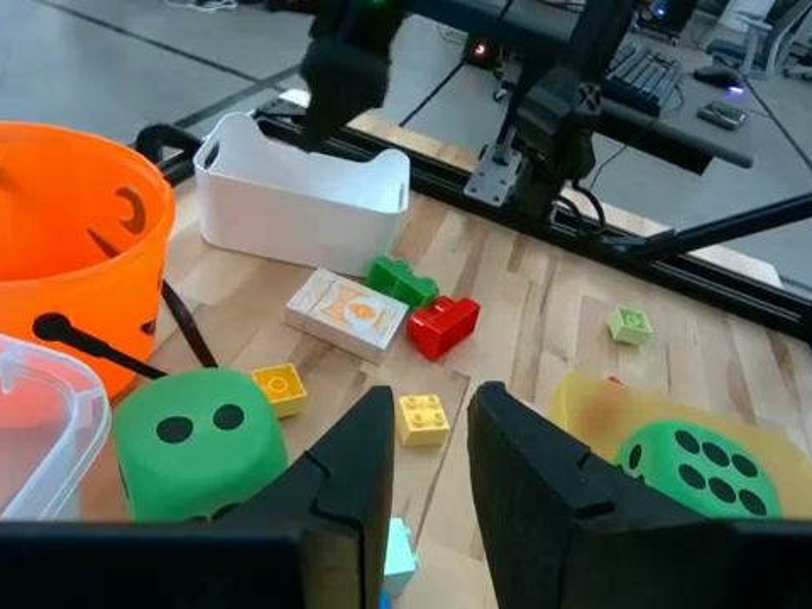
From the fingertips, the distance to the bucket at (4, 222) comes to 391 mm.
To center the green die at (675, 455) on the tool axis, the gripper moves 175 mm right and 146 mm down.
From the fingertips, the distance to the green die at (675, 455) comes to 298 mm.
